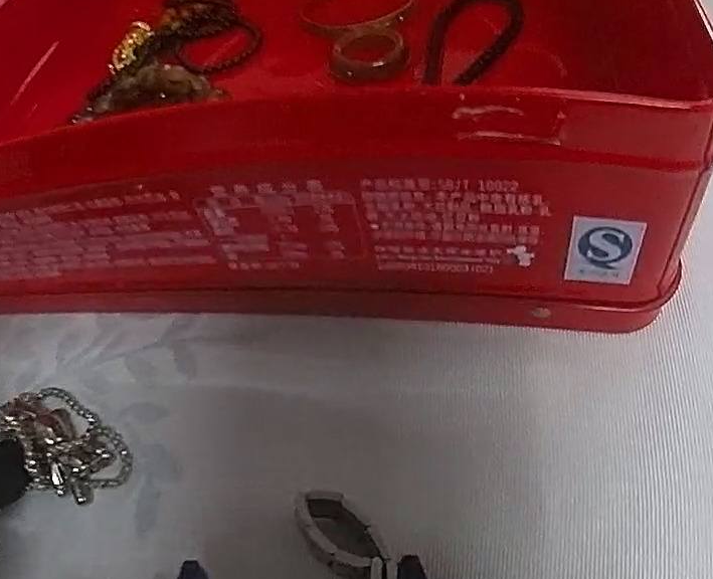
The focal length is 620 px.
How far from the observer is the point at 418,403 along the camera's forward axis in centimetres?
13.9

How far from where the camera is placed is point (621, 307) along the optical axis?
0.432ft

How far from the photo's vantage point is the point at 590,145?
9.9 cm

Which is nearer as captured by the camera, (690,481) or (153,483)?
(690,481)

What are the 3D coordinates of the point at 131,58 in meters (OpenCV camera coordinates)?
(-0.097, -0.109, 0.254)

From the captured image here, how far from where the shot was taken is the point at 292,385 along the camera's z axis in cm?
14.7

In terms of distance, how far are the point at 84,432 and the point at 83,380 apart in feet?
0.059

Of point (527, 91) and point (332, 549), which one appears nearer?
point (527, 91)

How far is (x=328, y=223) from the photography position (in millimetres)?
127

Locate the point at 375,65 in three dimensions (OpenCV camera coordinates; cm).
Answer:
(0.8, -8.0, 21.0)

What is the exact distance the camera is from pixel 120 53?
0.853 ft

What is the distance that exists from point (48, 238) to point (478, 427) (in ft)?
0.374

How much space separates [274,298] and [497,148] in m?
0.071

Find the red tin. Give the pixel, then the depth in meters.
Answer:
(280, 236), 0.132 meters

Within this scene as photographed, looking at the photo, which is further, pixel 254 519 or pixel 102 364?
pixel 102 364

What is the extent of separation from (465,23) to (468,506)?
0.608 feet

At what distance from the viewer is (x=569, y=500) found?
0.393 ft

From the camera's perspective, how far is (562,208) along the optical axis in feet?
0.367
